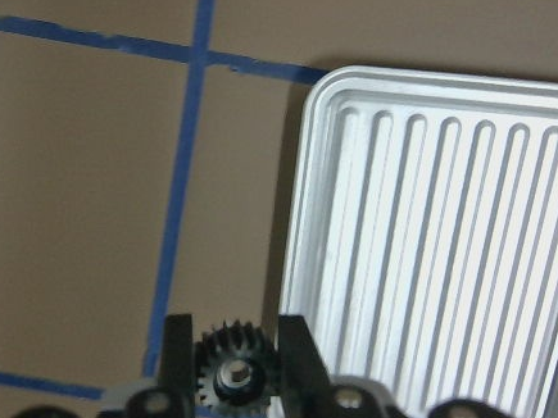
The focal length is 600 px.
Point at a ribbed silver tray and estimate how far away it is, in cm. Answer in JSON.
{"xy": [440, 277], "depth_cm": 36.8}
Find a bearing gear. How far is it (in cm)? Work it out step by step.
Position in the image: (235, 358)
Opposite edges: (233, 325), (241, 414)
Span in pixels = sqrt((241 - 233)^2 + (414 - 325)^2) = 89 px
Physical span ≈ 2.0 cm
Distance from the camera = focal length * physical span / span in pixels = 600 * 2.0 / 89 = 13.5 cm
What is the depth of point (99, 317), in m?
0.388
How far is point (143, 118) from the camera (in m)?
0.357
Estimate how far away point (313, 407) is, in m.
0.110
